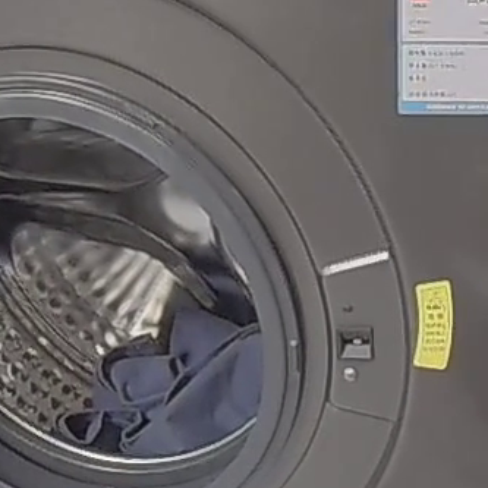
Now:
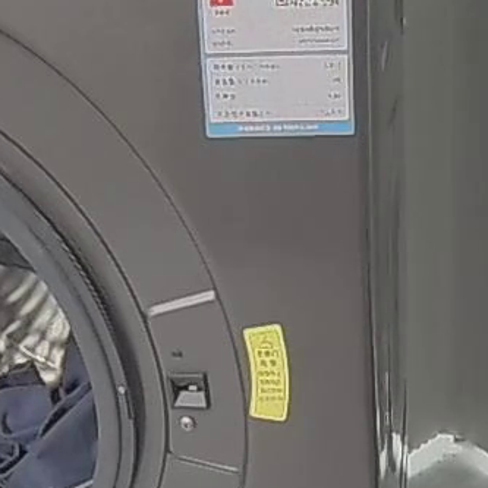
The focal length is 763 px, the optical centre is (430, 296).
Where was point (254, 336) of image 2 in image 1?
[425, 292]
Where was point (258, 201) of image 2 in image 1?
[437, 171]
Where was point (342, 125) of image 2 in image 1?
out of view
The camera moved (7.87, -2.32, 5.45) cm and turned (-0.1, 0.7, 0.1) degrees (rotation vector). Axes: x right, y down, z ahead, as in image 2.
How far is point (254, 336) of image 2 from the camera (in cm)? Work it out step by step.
Match in image 1: (425, 292)
Lens distortion: small
Corrected for the turn = (425, 292) rotated by (0.1, -0.7, -0.1) degrees = (416, 291)
Shift in x = 416 − 254 = 162 px
Pixels from centre = 416 − 430 = -14 px
Depth = (focal length × move right − pixels from centre × move ahead) ÷ shift = (763 × 7.87 − (-14) × 5.45) ÷ 162 = (6004.81 − (-76.3)) ÷ 162 = 6081.11 ÷ 162 = 37.5 cm
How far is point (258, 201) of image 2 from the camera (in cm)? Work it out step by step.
Match in image 1: (437, 171)
Lens distortion: small
Corrected for the turn = (437, 171) rotated by (0.1, -0.7, -0.1) degrees = (427, 170)
Shift in x = 427 − 258 = 169 px
Pixels from centre = 427 − 430 = -3 px
Depth = (focal length × move right − pixels from centre × move ahead) ÷ shift = (763 × 7.87 − (-3) × 5.45) ÷ 169 = (6004.81 − (-16.35)) ÷ 169 = 6021.16 ÷ 169 = 35.6 cm
